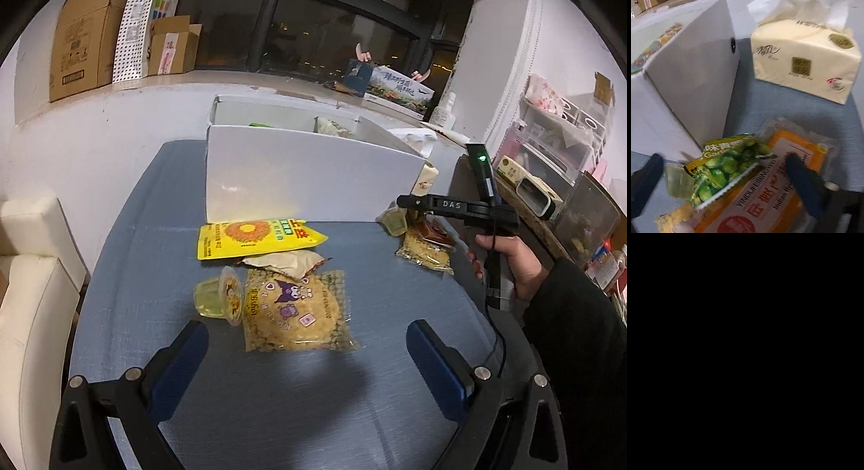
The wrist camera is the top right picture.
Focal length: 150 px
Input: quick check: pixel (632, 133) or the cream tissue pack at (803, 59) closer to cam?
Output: Pixel (632, 133) is closest.
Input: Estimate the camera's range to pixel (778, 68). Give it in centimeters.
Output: Its depth is about 18.4 cm.
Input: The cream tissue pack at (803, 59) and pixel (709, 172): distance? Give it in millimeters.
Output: My estimate is 147 mm.
